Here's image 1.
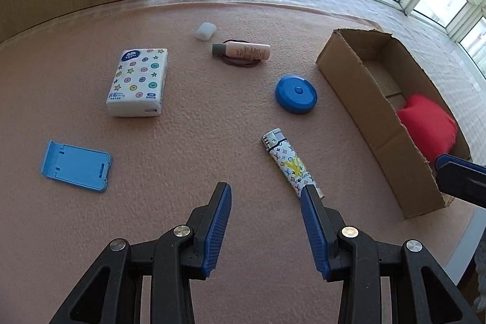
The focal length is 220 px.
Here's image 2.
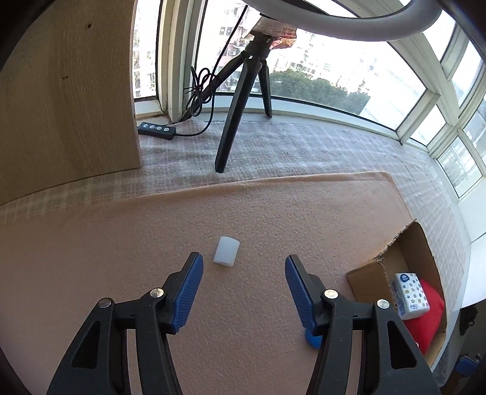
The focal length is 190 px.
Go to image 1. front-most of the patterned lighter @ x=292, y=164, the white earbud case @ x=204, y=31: the patterned lighter
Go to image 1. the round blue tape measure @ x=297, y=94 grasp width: 4.9 cm
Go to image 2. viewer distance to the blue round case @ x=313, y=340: 15.4 cm
